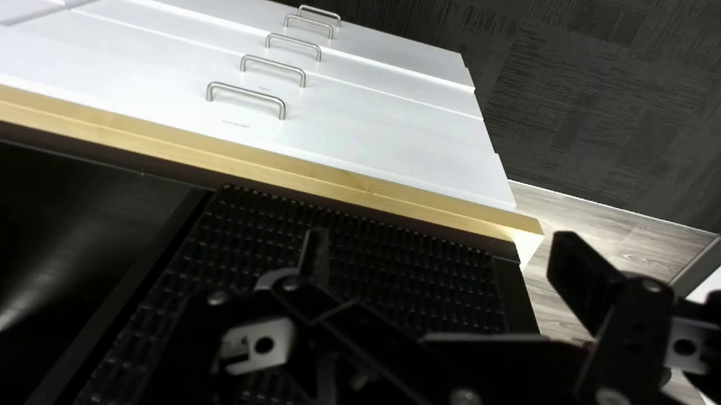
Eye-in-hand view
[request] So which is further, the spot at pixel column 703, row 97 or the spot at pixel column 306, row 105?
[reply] spot at pixel column 703, row 97
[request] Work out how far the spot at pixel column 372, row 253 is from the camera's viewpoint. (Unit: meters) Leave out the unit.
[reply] 0.428
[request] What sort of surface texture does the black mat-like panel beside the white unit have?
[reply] Rows of small raised bumps
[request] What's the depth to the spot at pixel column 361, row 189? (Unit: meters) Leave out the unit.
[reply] 0.496
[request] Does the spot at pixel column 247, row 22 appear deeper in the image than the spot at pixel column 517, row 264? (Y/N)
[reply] Y
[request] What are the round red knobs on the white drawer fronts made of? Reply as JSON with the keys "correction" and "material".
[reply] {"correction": "The drawer fronts have silver bar-shaped handles, not round red knobs.", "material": "they look like metal"}
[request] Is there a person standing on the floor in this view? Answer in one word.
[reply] No
